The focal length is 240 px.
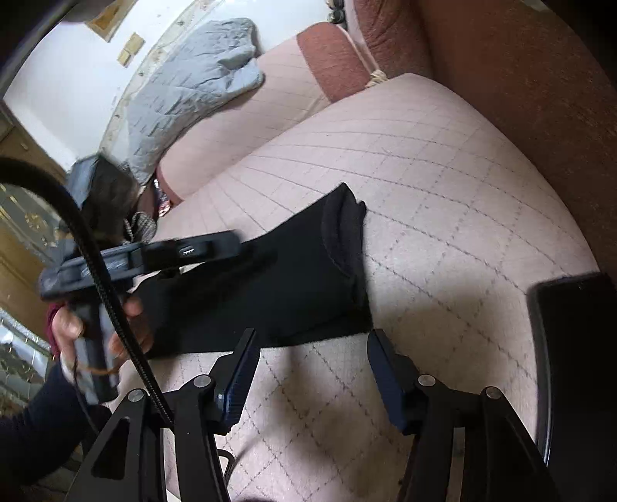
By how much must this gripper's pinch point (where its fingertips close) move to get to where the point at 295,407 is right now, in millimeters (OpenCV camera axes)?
(-9, 47, 1)

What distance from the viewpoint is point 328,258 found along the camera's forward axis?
6.37 inches

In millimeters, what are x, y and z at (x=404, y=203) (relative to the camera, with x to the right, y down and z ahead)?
(75, -54, 169)

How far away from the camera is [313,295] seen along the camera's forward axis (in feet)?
0.516

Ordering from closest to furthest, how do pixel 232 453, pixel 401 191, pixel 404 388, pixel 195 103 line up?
1. pixel 404 388
2. pixel 232 453
3. pixel 401 191
4. pixel 195 103

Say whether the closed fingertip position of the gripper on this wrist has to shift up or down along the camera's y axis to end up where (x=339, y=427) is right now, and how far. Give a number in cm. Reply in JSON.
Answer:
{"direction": "down", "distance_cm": 4.8}

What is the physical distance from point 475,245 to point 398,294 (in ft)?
0.199

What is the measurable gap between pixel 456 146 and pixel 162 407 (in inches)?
10.71

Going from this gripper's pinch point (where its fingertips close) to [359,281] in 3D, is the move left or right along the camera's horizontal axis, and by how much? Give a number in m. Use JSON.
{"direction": "right", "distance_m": 0.031}

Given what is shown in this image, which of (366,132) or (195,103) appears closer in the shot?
(366,132)

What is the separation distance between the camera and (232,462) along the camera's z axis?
0.411 ft

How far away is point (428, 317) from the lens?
117mm

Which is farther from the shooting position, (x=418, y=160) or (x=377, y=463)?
(x=418, y=160)

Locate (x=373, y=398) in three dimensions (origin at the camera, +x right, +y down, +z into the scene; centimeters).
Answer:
(3.4, 6.6, 10.9)

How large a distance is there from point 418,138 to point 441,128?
0.032 metres

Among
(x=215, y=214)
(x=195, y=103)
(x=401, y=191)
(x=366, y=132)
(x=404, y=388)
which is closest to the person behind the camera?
(x=404, y=388)

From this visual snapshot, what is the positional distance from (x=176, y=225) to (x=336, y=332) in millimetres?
545

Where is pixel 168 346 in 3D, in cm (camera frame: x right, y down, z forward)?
(-16.2, 8.5, 23.1)

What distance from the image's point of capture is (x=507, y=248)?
10.6cm

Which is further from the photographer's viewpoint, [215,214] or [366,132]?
[215,214]

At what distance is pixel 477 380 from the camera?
0.085m

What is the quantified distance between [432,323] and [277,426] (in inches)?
4.44

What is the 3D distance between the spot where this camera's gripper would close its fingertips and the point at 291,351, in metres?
0.033

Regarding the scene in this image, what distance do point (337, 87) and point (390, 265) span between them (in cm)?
48.2

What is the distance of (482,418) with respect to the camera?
0.169ft

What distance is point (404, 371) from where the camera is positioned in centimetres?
8.0

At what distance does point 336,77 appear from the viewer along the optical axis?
1.278ft
